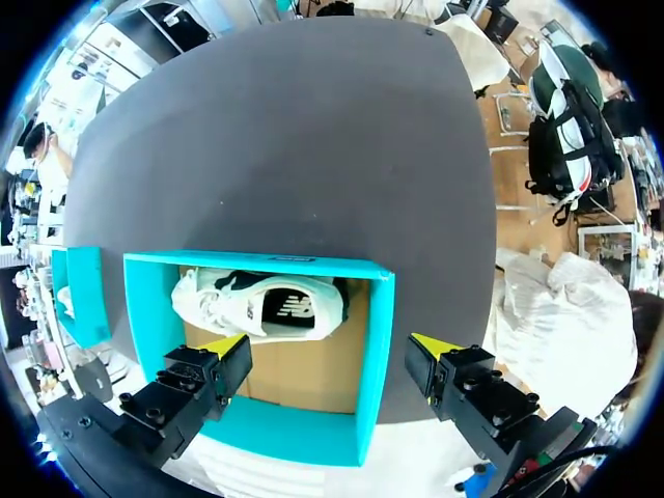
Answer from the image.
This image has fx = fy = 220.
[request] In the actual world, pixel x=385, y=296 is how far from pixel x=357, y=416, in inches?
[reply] 10.7 in
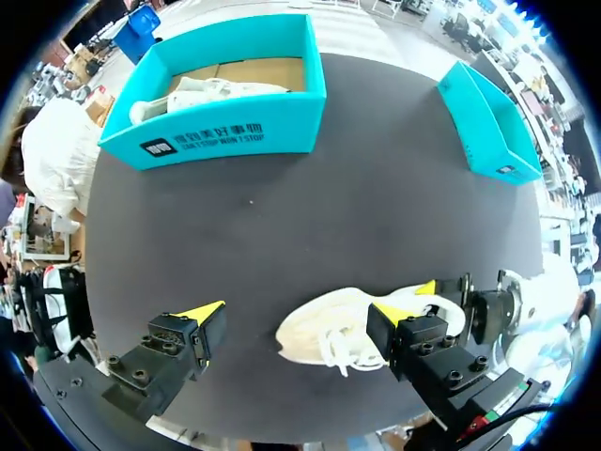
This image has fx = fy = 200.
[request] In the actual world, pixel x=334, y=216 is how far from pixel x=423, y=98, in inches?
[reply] 16.8 in
